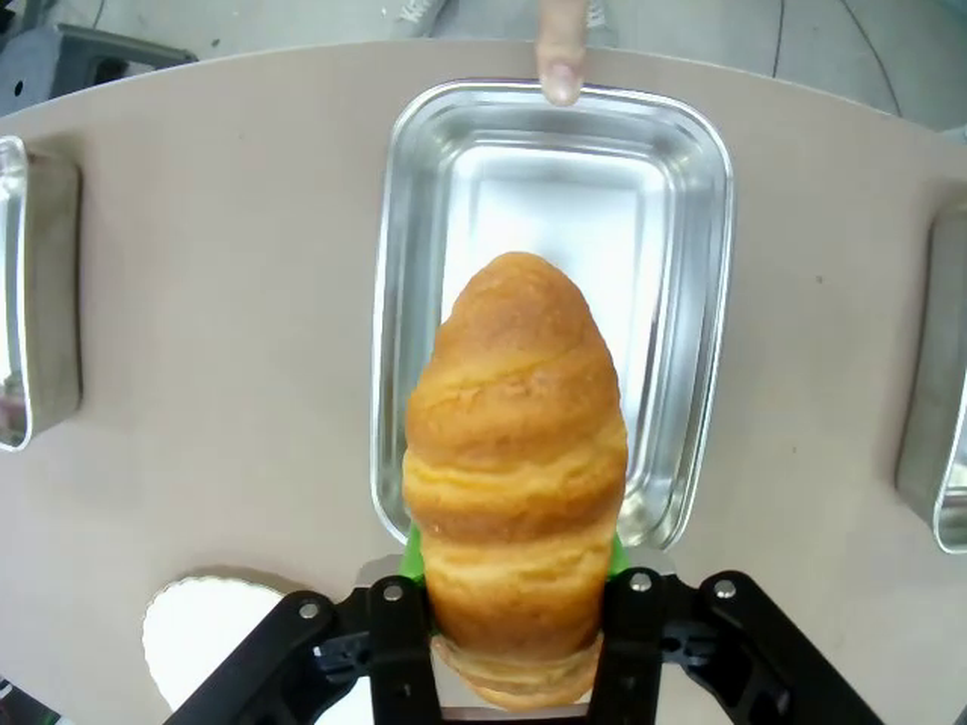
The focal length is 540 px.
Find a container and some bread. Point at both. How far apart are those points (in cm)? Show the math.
Container: pixel (695, 136), depth ≈ 17.8 cm
Bread: pixel (514, 455), depth ≈ 9.8 cm
Offset across the image ≈ 12.6 cm
Depth offset = 17.8 - 9.8 = 8.0 cm
Total distance = sqrt(offset across the image^2 + depth offset^2) = sqrt(12.6^2 + 8.0^2) = 14.9 cm
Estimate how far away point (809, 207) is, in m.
0.224
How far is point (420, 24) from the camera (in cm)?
99.5
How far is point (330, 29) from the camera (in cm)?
107.1
